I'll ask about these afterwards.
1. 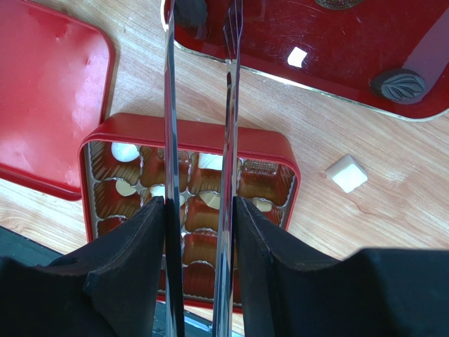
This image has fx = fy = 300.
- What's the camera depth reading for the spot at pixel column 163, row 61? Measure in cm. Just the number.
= 25.9
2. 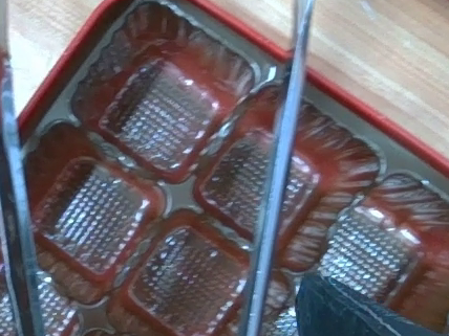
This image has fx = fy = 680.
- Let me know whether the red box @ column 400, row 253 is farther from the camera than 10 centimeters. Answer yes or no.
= yes
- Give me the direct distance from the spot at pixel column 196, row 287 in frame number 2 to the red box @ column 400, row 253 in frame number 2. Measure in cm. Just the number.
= 6.1
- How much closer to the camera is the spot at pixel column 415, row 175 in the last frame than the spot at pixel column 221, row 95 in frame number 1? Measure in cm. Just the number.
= 7.1
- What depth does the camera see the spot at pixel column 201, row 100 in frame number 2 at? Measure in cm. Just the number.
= 21.6
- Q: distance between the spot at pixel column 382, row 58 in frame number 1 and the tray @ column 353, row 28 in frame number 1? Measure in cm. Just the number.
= 3.4
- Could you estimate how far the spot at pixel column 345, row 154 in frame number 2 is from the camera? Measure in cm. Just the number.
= 20.6
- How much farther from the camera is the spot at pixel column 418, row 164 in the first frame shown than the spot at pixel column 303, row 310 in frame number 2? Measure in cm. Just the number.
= 14.3
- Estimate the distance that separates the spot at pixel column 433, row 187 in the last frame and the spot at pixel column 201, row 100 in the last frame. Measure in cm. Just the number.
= 7.2
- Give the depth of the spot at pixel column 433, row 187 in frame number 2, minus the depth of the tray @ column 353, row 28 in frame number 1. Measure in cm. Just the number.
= -3.9
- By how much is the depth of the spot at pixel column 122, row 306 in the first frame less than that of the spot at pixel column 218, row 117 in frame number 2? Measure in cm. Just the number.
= 15.0
